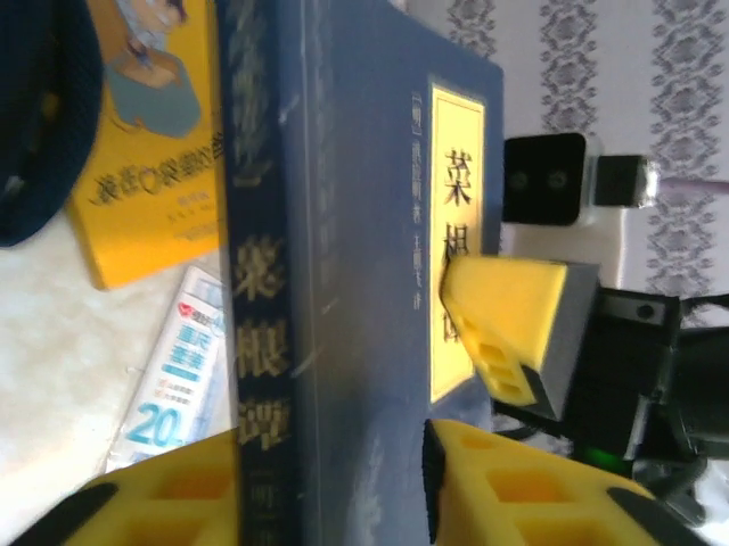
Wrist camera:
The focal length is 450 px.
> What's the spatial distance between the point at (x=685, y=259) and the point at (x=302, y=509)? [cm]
69.2 cm
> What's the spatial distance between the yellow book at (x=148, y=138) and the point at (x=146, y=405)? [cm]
17.5 cm
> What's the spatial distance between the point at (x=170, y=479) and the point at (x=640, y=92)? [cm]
70.7 cm
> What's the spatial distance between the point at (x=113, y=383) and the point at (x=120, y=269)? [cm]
7.4 cm
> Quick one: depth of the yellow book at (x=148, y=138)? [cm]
28.2 cm
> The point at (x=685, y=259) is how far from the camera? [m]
0.592 m
